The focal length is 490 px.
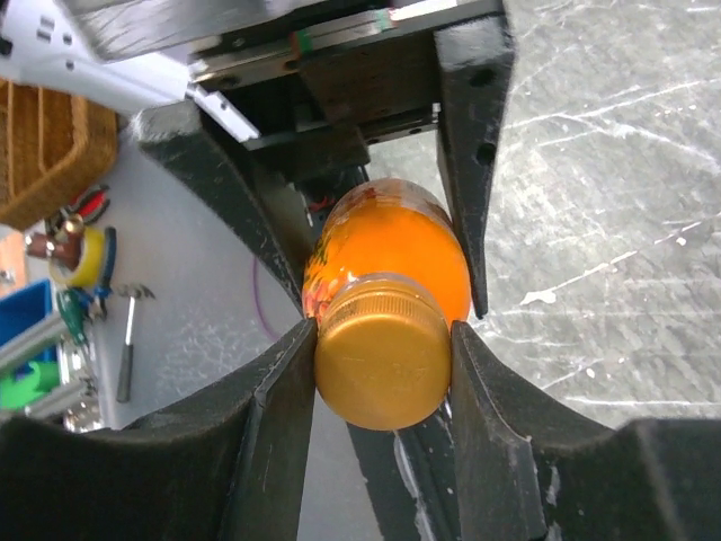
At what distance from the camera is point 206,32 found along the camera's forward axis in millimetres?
96

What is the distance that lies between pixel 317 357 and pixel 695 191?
43.3cm

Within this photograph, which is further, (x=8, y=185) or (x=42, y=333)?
(x=8, y=185)

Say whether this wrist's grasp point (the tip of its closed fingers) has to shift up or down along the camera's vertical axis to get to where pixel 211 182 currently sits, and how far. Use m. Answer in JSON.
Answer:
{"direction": "up", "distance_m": 0.047}

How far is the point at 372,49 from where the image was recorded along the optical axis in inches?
5.38

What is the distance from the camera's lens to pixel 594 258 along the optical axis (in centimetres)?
44.4

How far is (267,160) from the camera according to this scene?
192 millimetres

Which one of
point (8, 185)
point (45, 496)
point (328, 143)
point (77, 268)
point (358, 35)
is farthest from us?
point (8, 185)

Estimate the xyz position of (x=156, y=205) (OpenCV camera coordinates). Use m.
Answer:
(-0.306, -0.098, 0.763)

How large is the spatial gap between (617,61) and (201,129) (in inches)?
18.70

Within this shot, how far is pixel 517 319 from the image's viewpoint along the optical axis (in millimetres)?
470

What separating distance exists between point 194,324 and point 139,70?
359 millimetres

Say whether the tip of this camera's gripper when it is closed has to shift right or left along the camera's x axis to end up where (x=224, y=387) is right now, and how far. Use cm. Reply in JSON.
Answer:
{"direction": "left", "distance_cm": 3.3}

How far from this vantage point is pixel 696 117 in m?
0.421

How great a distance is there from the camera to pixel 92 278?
30.47 inches

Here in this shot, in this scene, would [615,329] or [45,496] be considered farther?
[615,329]

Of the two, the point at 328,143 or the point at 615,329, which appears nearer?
the point at 328,143

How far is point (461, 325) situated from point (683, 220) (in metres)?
0.386

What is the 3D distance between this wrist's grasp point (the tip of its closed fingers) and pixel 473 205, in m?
0.063

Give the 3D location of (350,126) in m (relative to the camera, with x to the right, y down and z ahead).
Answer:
(-0.003, -0.054, 0.186)

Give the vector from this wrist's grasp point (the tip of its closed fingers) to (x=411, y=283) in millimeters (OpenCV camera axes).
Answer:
(9, -14, 1)

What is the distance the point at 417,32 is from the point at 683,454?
128mm

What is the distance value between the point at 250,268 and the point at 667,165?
486 mm

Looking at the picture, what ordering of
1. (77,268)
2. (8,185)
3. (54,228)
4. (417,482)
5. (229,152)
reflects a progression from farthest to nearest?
(8,185) → (54,228) → (77,268) → (417,482) → (229,152)

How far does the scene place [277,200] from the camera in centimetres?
19.5

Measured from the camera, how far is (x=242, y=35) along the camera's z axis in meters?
0.142

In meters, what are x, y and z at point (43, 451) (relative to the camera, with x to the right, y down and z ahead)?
(-0.024, 0.014, 0.039)
